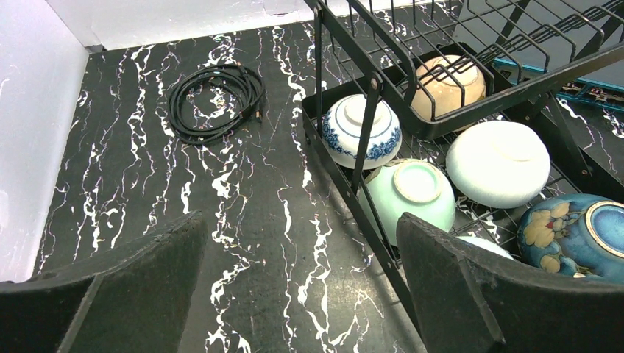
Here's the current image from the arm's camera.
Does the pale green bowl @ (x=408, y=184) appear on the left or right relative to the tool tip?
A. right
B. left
A. right
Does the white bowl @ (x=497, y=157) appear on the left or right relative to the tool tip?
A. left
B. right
B. right
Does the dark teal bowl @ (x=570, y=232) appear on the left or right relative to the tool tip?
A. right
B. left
A. right
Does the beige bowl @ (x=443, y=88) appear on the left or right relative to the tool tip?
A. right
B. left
A. right
